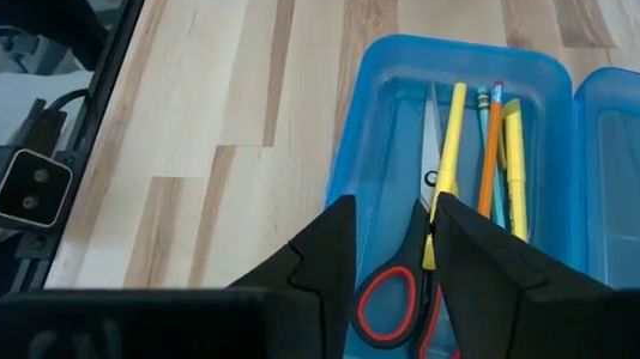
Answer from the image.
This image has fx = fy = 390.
[request] Does the orange pencil located at (495, 107) need to be pushed right or left to be horizontally centred in the photo? Return JSON.
[reply] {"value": "left"}
[request] So in this frame, is the red-handled scissors located at (403, 267) off to the right or the left of the gripper? Return JSON.
[reply] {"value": "right"}
[request] Would a straight approach by the gripper miss the yellow marker located at (447, 163) by more than 3.7 centimeters? Return JSON.
[reply] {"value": true}
